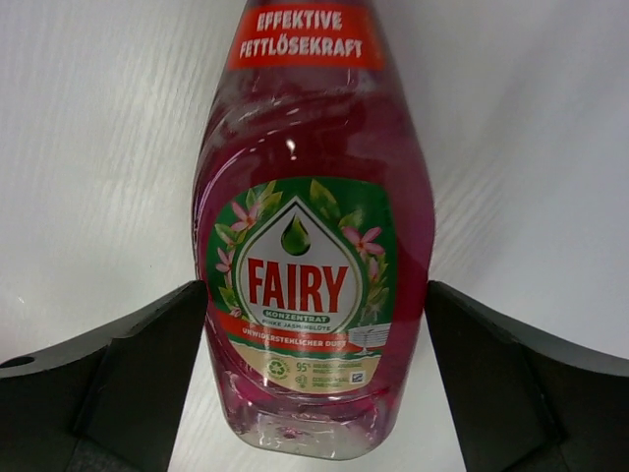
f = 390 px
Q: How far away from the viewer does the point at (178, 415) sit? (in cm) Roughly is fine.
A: 12
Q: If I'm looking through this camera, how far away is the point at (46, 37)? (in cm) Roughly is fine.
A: 14
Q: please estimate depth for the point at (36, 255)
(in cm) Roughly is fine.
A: 19
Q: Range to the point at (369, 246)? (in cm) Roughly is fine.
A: 12
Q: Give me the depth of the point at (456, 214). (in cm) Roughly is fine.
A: 17
